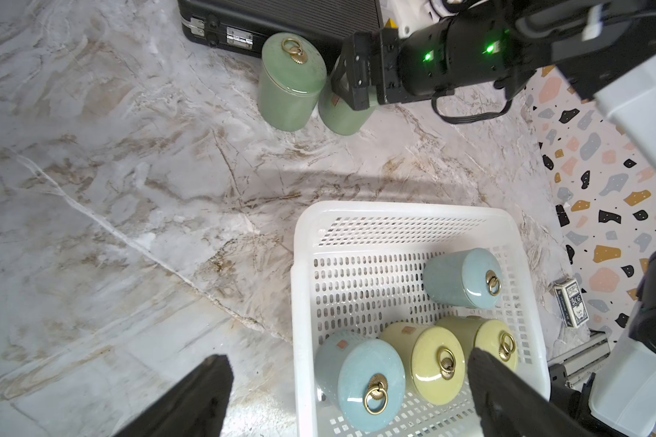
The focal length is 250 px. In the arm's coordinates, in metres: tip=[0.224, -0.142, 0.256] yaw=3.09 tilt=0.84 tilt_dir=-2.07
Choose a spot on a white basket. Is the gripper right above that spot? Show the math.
White basket: pixel (303, 301)
Going straight down, the gripper lands at: (264, 319)
Error right in the picture ≈ 0.019 m
Error up in the picture ≈ 0.020 m
Picture right, in the arm's axes = (cos(yaw), sin(yaw)) = (cos(3.09), sin(3.09)) = (-0.999, 0.052)
Picture up, in the arm's axes = (-sin(yaw), cos(yaw)) = (-0.052, -0.999)
Move = error right × picture right + error up × picture up = 0.019 × (-0.999, 0.052) + 0.020 × (-0.052, -0.999) = (-0.020, -0.019) m
New position = tip + move = (0.224, -0.142) + (-0.020, -0.019) = (0.204, -0.161) m
Distance to move = √((-0.020)² + (-0.019)²) = 0.028 m
Lined up (within 0.02 m)? 0.028 ≥ 0.02, so no
